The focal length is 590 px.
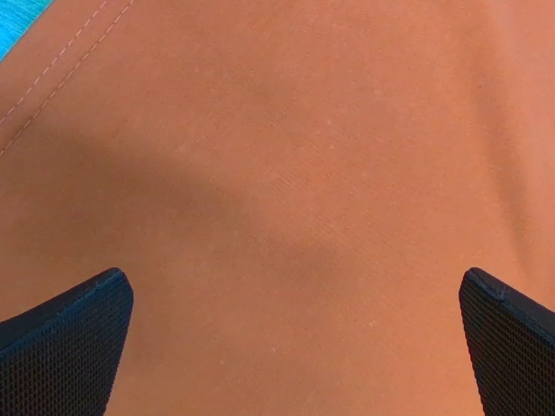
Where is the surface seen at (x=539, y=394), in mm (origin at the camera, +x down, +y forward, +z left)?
(32, 96, -44)

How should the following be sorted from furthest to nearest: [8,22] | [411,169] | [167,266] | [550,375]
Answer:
1. [411,169]
2. [167,266]
3. [8,22]
4. [550,375]

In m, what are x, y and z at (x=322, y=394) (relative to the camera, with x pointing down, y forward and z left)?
(0.076, 0.238, -0.019)

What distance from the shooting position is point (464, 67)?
0.798 ft

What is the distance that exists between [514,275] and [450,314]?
39mm

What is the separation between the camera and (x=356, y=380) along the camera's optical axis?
0.243 m

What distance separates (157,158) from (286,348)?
0.088 metres

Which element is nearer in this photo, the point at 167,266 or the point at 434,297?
the point at 167,266

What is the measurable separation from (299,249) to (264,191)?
0.089 ft

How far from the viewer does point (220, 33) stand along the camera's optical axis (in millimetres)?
204

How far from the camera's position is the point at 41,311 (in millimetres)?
116

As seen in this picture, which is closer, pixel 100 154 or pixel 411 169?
pixel 100 154

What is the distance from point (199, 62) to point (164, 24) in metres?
0.016

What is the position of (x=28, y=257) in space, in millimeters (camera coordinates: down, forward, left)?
(16, 192, 79)

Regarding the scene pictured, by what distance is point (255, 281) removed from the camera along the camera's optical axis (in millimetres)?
221

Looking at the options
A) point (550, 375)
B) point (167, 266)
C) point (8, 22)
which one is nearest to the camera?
point (550, 375)

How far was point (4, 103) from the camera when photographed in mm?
183

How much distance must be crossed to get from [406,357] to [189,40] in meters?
0.158

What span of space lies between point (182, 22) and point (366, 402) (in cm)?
16.8

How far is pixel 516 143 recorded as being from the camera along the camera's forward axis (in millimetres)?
259

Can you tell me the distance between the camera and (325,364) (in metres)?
0.237

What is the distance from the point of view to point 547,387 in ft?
0.303

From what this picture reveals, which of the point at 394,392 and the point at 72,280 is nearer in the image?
the point at 72,280
